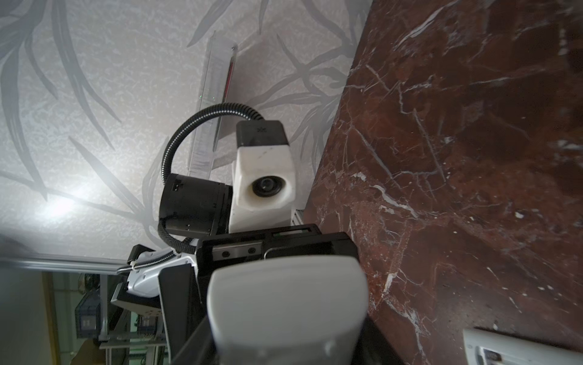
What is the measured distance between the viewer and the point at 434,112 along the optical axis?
12.84 inches

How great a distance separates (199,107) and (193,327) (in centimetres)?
51.0

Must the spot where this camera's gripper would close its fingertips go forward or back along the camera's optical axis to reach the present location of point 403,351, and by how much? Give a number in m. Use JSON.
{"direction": "back", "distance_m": 0.032}

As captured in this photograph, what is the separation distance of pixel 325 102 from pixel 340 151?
0.20m

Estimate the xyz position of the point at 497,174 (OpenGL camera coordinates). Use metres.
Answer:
(0.249, 0.011, -0.240)

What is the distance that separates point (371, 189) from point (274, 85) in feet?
1.36

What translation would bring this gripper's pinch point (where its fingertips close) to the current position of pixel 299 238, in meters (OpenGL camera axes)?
(0.013, 0.011, -0.066)

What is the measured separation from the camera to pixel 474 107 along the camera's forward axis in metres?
0.28

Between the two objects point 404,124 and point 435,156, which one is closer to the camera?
point 435,156

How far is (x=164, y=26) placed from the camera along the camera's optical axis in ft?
1.72

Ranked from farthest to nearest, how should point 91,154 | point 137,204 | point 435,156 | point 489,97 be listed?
1. point 137,204
2. point 91,154
3. point 435,156
4. point 489,97

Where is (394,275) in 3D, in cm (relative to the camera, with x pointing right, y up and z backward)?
(18.5, -14.2, -34.3)

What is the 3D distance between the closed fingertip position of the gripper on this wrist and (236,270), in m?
0.04

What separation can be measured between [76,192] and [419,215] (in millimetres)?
878

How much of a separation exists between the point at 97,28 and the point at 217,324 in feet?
2.40

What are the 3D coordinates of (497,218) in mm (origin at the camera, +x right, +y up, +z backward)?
(242, -36, -233)

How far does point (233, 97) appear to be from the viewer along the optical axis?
2.021ft

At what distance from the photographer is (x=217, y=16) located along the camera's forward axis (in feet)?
1.78

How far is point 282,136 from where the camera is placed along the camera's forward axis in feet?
0.38

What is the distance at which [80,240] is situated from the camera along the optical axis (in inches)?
25.98

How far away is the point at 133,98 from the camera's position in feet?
1.84

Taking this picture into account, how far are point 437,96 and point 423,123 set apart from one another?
1.57 inches

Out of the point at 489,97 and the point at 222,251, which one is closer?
the point at 222,251

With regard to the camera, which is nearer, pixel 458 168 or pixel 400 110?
pixel 458 168

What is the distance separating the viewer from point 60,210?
61.8 centimetres

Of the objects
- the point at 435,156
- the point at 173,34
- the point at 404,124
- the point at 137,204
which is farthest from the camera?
the point at 137,204

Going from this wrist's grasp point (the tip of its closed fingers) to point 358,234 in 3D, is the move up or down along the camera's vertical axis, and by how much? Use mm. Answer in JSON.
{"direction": "down", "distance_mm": 51}
